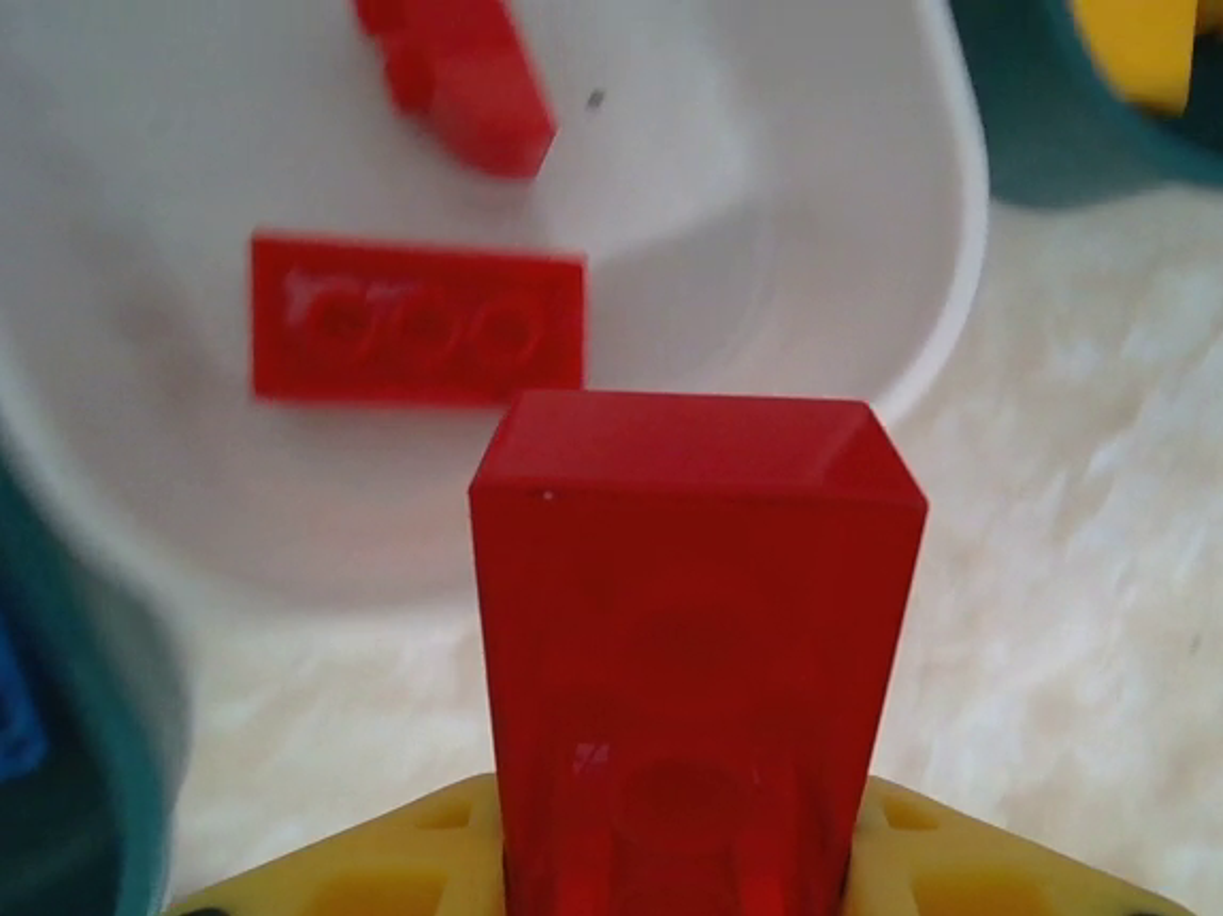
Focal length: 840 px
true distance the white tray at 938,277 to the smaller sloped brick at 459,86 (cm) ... 9.7
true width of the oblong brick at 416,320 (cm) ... 3.1
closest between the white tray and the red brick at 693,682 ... red brick
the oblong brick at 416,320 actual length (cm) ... 6.4
